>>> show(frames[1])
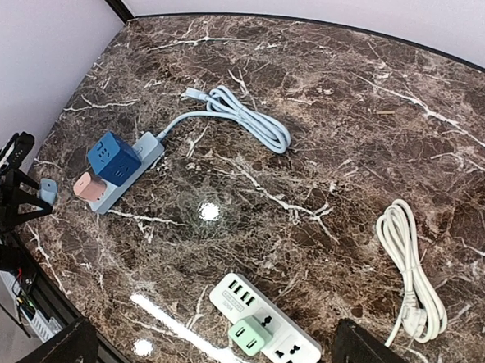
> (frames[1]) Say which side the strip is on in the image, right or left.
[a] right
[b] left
b
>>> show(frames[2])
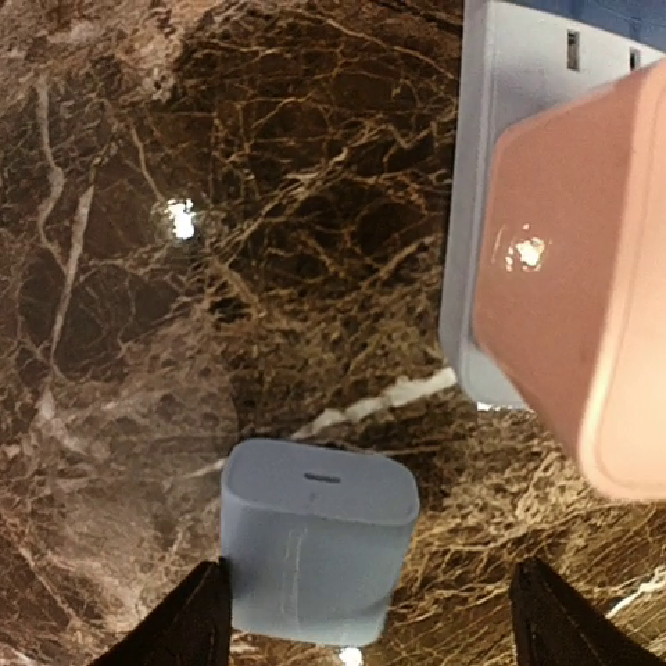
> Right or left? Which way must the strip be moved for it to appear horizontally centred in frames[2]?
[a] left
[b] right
a
